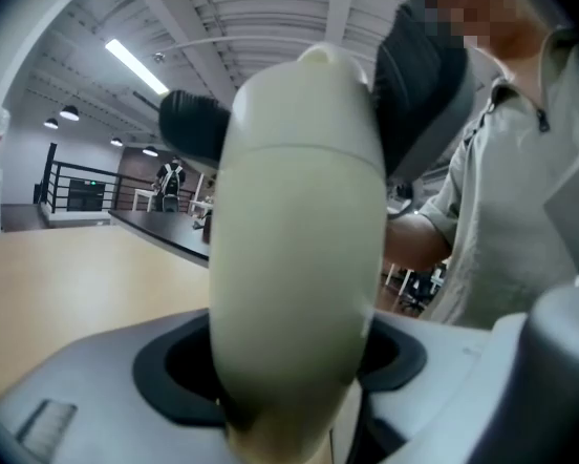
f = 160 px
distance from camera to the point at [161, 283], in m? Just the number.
0.351
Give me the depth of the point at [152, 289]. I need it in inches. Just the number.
12.4
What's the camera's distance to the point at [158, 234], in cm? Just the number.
65.9
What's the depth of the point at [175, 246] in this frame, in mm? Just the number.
642
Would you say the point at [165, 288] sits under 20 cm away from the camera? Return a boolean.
false
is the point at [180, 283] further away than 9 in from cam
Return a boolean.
true
